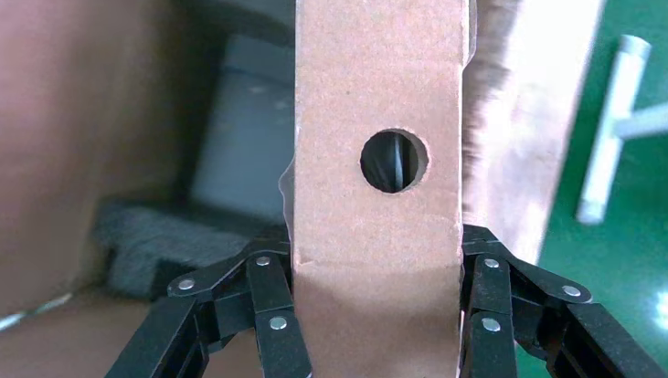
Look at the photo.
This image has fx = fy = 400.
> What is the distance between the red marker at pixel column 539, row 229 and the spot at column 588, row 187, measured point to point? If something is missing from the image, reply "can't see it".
can't see it
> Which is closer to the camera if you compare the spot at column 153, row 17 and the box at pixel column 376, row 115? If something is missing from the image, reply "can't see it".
Of the spot at column 153, row 17 and the box at pixel column 376, row 115, the lower depth value goes to the box at pixel column 376, row 115.
